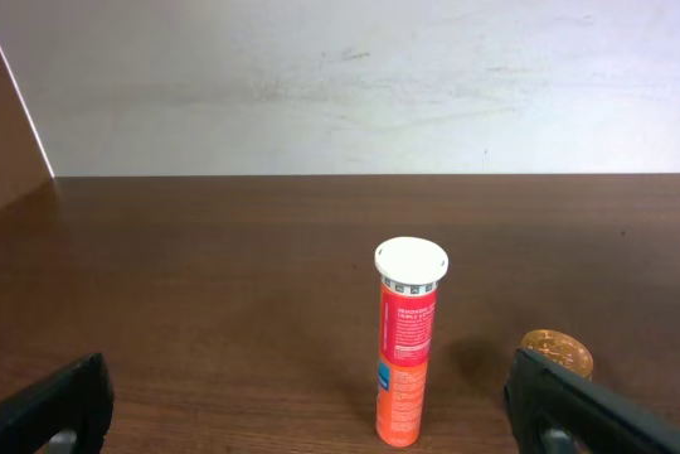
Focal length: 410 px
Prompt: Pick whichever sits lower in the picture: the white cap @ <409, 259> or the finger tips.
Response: the finger tips

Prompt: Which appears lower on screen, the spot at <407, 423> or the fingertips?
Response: the spot at <407, 423>

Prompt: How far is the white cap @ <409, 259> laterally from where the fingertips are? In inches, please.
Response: 1.8 inches right

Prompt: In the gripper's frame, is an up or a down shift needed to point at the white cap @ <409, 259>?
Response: down

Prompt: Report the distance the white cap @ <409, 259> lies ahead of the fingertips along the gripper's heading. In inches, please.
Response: approximately 3.6 inches

